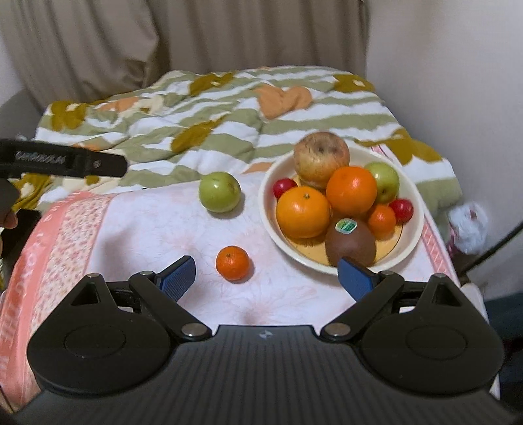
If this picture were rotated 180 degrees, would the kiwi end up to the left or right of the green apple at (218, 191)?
Left
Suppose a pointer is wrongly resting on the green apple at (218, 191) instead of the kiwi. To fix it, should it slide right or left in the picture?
Right
